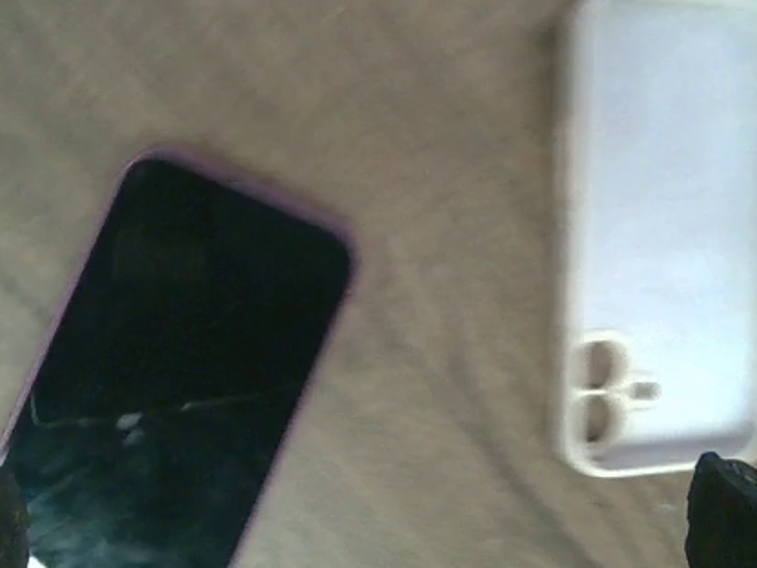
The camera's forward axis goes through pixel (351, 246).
1. position of the purple phone wrt camera, x right, y down, z forward, units millimeters?
(-57, 51, 201)
